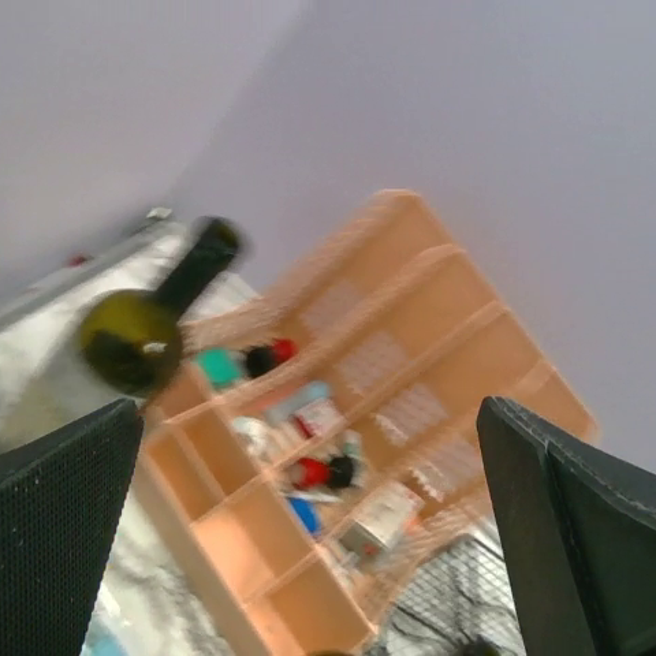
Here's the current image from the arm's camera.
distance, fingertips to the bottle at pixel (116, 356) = 24 centimeters
